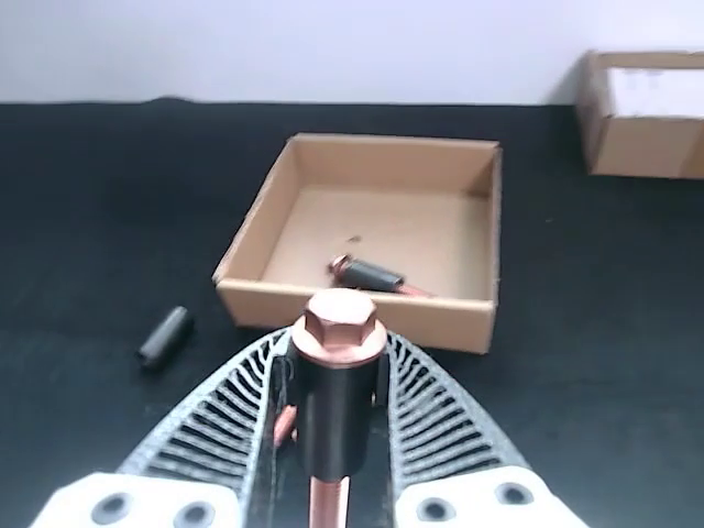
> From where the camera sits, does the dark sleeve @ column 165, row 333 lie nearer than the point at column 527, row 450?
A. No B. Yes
A
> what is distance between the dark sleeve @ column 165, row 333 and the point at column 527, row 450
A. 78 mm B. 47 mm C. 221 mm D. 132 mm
C
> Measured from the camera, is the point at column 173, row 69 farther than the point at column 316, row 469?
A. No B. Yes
B
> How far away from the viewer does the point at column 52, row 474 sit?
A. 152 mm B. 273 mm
B
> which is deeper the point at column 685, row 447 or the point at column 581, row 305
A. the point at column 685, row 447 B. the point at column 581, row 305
B
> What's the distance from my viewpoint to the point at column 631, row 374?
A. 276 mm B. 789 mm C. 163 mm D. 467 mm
A
